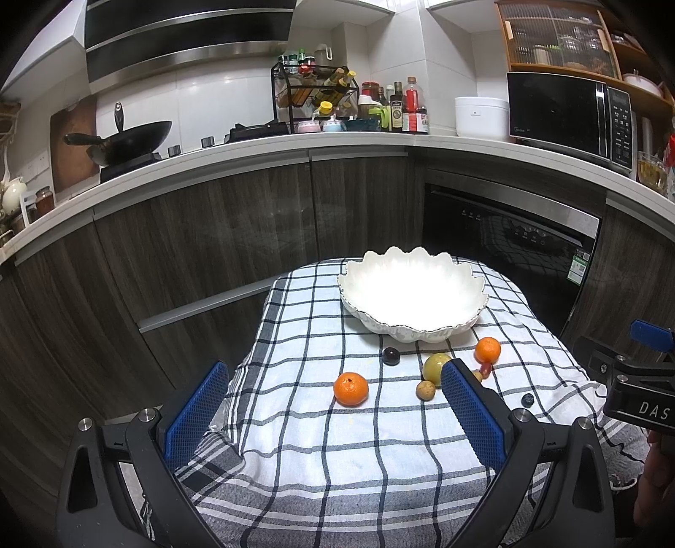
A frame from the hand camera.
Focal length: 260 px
Operator: Does the wok lie farther from the camera than the orange at pixel (x=350, y=389), or closer to it?
Robot: Farther.
Operator: From the camera's view, to reach the spice rack at pixel (x=291, y=95), which way must the wok travel horizontally?
Robot: Right.
Operator: If someone dragged the wok to the spice rack at pixel (x=291, y=95), would that drag bring the object closer to the camera or farther from it?
Robot: Farther.
Operator: The wok stays where it is. Does the bowl at pixel (x=416, y=295) need to be moved left or right to reach it?
Robot: Left.
Operator: In the photo, does the wok lie right or left of the orange at pixel (x=350, y=389)?
Robot: Left.
Operator: Is the measured width of the orange at pixel (x=350, y=389) above 3 centimetres? Yes or no?
Robot: Yes.
Operator: Is the spice rack at pixel (x=291, y=95) a place that the bowl at pixel (x=416, y=295) reaches by moving closer to the camera or farther from the camera?
Robot: Farther.
Operator: Relative to the photo, should the bowl at pixel (x=416, y=295) be pushed down or up so it arrives at the wok?
Robot: Up.
